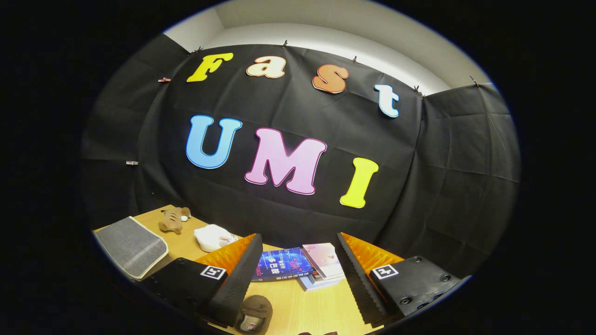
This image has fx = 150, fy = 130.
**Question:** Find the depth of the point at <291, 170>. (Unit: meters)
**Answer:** About 0.735 meters from the camera.

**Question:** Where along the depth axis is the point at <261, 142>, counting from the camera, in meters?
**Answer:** Somewhere near 0.711 meters.

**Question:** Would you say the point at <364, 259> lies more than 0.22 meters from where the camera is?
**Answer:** no

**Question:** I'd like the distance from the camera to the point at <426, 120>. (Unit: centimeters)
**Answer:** I'd say 68.3 centimeters.

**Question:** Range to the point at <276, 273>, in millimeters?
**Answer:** Roughly 401 millimeters from the viewpoint.

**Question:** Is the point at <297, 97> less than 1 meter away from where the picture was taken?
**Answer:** yes

